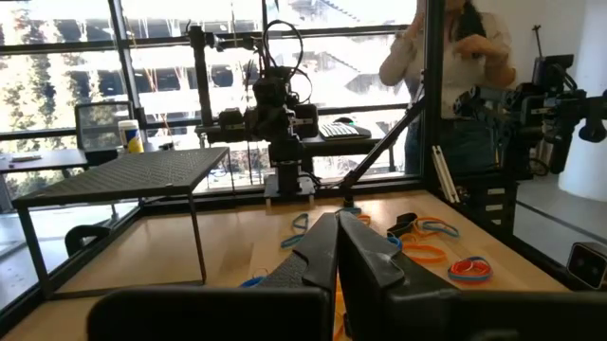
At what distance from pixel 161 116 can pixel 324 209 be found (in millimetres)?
3016

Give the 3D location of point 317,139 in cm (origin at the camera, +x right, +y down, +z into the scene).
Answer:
(4.4, -13.5, 122.9)

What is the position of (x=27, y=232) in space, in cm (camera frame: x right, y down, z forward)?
(-37.9, 8.0, 41.3)

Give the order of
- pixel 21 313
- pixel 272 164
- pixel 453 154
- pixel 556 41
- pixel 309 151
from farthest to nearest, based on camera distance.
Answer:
pixel 556 41
pixel 309 151
pixel 453 154
pixel 272 164
pixel 21 313

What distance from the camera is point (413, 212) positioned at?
0.657m

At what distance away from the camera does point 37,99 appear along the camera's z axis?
3.083 meters

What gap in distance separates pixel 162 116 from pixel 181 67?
21.54 inches

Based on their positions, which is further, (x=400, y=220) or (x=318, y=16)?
(x=318, y=16)

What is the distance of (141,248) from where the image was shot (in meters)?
0.574

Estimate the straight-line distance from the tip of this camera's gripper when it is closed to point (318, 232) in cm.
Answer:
2.4

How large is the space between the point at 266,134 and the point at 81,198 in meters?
0.292

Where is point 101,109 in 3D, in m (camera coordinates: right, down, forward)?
(-1.569, -0.493, 2.334)

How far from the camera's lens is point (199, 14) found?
118.94 inches

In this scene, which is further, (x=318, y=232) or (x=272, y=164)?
(x=272, y=164)

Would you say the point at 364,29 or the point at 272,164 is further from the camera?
the point at 364,29

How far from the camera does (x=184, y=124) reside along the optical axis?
322.4cm

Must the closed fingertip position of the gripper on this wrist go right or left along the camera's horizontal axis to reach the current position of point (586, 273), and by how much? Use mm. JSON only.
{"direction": "right", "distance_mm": 337}

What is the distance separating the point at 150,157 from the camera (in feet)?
2.072

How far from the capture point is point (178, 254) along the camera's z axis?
544 mm

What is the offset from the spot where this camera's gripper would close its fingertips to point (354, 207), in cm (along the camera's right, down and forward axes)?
(9.8, 5.9, 58.6)

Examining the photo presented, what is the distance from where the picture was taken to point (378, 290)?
60mm

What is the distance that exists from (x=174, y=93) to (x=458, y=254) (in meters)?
3.258

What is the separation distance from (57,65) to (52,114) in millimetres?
492

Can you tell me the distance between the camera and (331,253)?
7.3 centimetres

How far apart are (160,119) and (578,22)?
3.968 m

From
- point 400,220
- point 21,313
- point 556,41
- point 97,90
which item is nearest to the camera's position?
point 21,313

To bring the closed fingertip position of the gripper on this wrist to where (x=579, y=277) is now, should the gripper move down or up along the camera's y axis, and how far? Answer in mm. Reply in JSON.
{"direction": "down", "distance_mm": 112}
